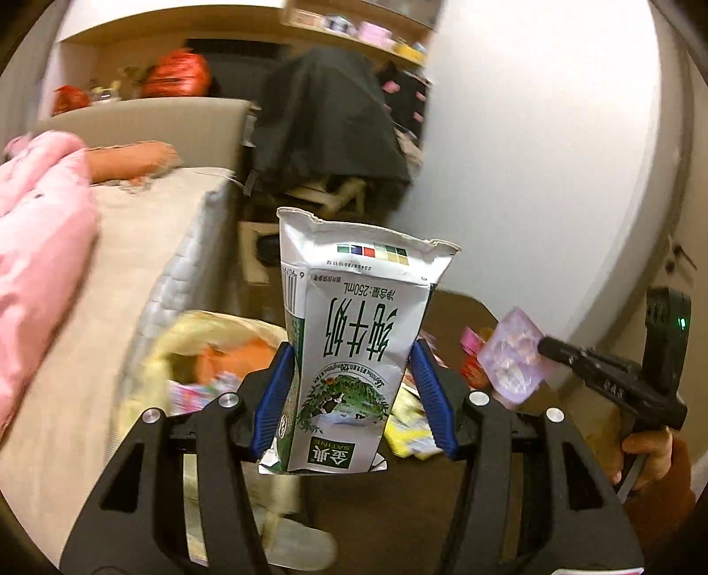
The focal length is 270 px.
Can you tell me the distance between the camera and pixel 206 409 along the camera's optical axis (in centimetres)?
6.8

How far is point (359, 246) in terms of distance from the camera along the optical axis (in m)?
0.110

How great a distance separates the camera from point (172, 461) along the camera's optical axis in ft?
0.178

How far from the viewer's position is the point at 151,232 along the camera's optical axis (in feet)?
1.587

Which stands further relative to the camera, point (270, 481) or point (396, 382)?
point (270, 481)

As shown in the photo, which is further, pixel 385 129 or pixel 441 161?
pixel 441 161

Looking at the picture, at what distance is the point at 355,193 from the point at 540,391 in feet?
3.315

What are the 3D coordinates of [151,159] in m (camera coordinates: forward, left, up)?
(0.762, 0.778, 0.481)

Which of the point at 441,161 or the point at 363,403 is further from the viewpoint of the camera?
the point at 441,161

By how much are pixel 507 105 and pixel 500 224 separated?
50.6 centimetres

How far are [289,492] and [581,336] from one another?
0.921 meters

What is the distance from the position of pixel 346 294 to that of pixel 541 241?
84.6cm

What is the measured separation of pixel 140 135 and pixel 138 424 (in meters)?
1.427

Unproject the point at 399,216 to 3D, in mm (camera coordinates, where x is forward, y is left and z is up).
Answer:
(1579, -291, 395)

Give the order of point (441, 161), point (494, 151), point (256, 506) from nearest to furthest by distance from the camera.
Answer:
point (256, 506) < point (494, 151) < point (441, 161)

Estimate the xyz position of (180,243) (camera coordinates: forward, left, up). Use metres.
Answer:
(0.485, 0.359, 0.083)

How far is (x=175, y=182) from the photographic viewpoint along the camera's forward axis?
0.786 metres

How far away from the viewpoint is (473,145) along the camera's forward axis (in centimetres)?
97.9

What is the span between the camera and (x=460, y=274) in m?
1.063

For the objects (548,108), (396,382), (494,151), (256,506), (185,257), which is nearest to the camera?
(396,382)

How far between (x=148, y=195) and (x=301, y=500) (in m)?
0.889

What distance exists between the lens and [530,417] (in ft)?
0.220

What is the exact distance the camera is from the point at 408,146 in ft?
4.272
